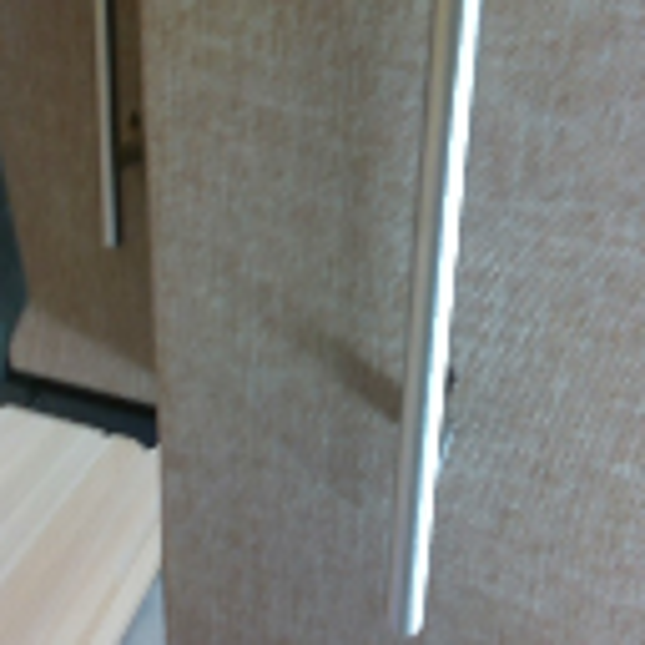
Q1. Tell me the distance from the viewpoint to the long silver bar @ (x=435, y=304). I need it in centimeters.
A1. 16.1 cm

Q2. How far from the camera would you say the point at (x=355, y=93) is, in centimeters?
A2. 18.5 cm

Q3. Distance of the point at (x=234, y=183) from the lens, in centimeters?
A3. 20.2 cm

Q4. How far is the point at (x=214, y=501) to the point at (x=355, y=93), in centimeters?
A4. 12.4 cm

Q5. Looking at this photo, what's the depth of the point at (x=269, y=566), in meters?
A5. 0.236 m

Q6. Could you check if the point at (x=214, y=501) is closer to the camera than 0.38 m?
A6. Yep

